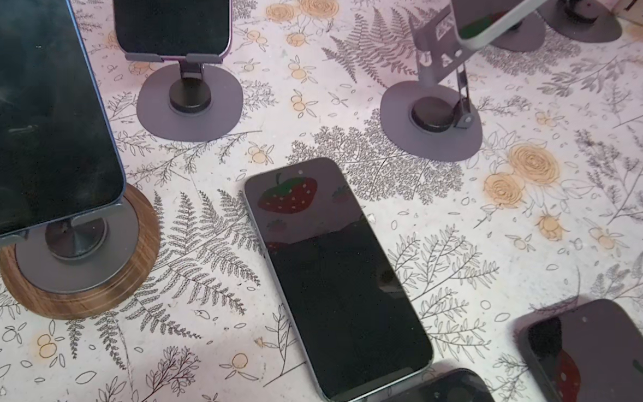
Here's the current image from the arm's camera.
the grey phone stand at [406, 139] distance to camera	311 millimeters
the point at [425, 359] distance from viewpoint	207 millimeters
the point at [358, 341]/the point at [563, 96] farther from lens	the point at [563, 96]
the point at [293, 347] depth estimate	203 millimeters
